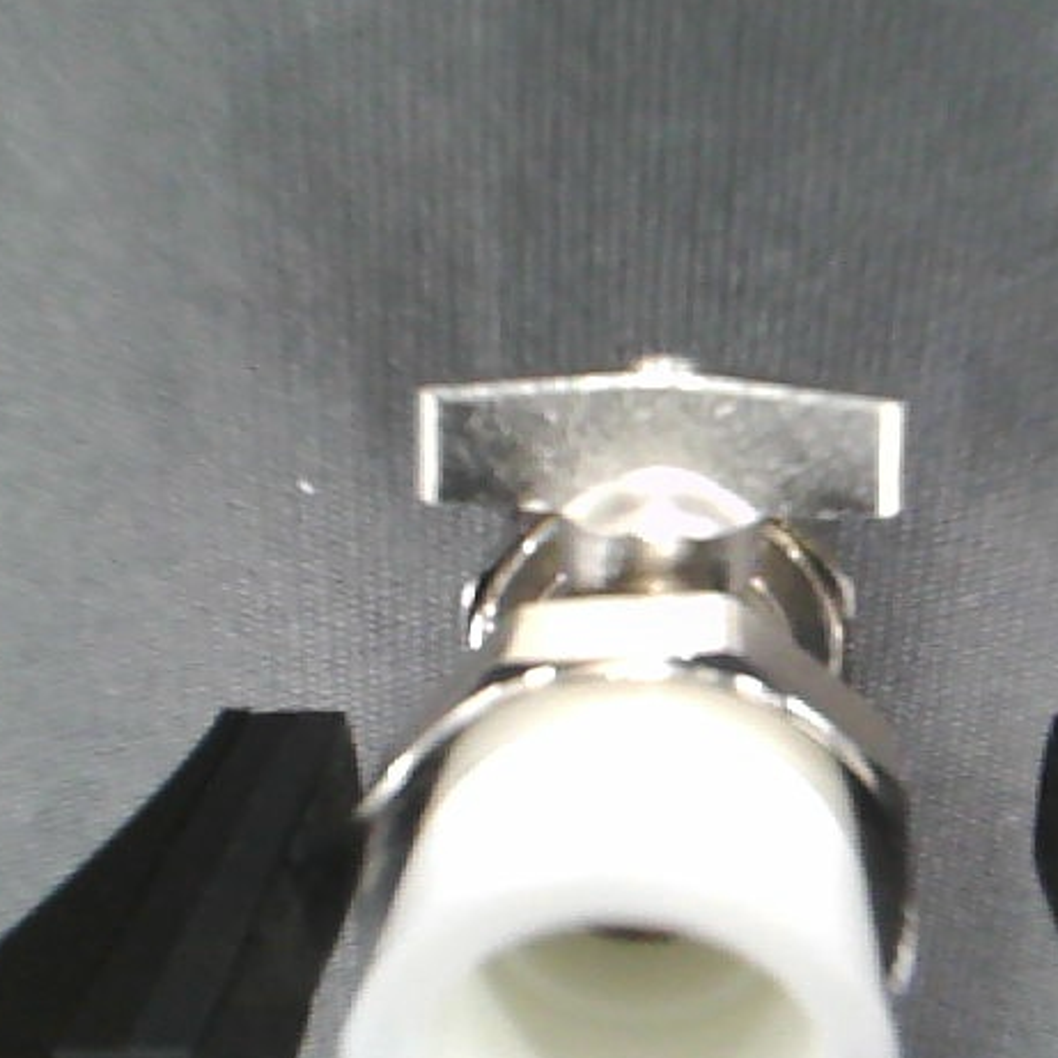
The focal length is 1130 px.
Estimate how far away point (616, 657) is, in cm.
9.6
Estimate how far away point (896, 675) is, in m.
0.185
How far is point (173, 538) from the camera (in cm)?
17.7
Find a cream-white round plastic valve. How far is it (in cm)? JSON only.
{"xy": [632, 896], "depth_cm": 7.9}
